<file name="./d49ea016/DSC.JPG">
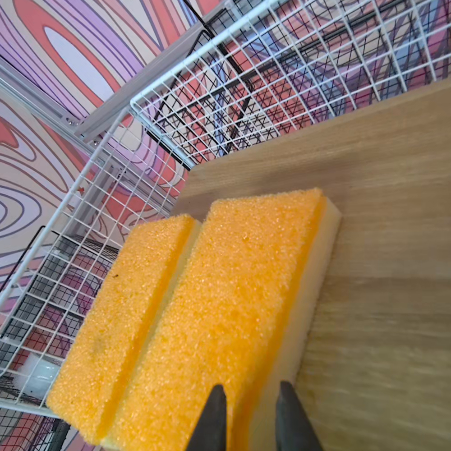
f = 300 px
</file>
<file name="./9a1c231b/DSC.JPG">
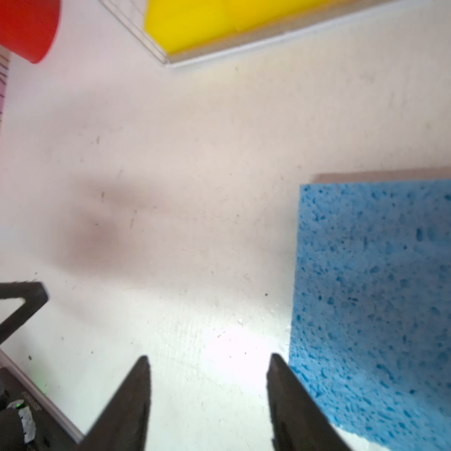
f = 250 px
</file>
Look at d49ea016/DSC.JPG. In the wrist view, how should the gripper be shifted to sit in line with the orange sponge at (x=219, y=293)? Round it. Left 1 cm; up 0 cm
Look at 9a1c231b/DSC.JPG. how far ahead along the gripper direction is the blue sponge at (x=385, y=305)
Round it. 4 cm
